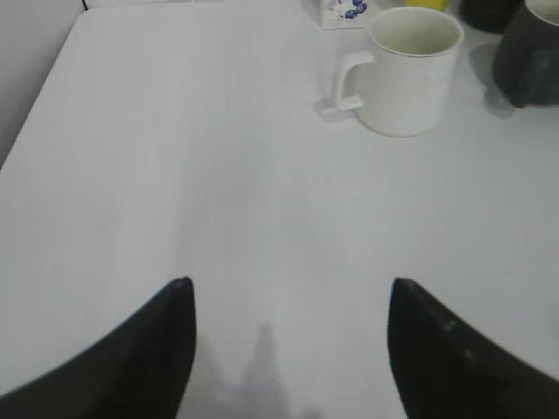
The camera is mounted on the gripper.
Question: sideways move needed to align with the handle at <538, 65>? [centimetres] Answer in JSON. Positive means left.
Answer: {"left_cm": -22.8}

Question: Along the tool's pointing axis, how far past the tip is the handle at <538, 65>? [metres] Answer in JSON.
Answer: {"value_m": 0.305}

